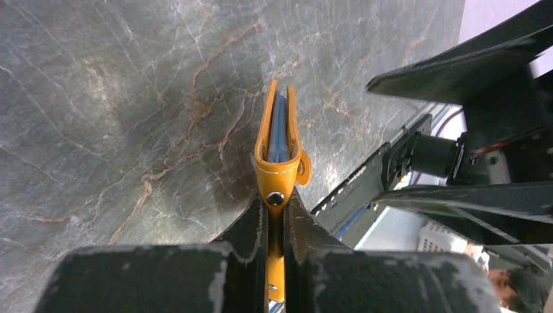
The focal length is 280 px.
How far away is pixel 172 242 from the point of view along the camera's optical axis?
0.17 metres

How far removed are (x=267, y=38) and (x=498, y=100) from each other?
0.16 metres

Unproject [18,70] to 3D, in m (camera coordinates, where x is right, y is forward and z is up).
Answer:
(-0.090, 0.100, 0.030)

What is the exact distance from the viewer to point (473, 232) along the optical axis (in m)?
0.17

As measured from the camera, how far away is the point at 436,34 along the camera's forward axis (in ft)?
1.46

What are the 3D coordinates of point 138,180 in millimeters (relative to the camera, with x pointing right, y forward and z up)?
(-69, 142, -12)

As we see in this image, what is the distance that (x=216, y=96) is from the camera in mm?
163

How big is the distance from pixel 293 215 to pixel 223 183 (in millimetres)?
93

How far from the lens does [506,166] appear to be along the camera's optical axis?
0.584 ft

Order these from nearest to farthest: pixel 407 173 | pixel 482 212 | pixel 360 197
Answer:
pixel 482 212 → pixel 360 197 → pixel 407 173

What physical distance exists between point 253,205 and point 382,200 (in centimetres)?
8.5

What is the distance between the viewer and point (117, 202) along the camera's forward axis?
13.6 centimetres

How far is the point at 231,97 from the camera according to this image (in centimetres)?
17.2

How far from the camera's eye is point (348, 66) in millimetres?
266

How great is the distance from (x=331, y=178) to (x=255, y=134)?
0.419 ft

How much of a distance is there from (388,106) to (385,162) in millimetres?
80

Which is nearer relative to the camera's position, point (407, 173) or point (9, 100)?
point (9, 100)

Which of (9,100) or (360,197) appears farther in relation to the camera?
(360,197)

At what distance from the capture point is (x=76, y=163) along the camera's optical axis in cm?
11.9

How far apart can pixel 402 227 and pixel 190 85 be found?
55.9 centimetres

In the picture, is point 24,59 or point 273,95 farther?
point 273,95

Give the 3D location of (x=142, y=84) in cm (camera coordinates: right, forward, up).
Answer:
(-6.2, 13.2, 3.3)

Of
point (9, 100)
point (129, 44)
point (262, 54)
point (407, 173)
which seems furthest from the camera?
point (407, 173)
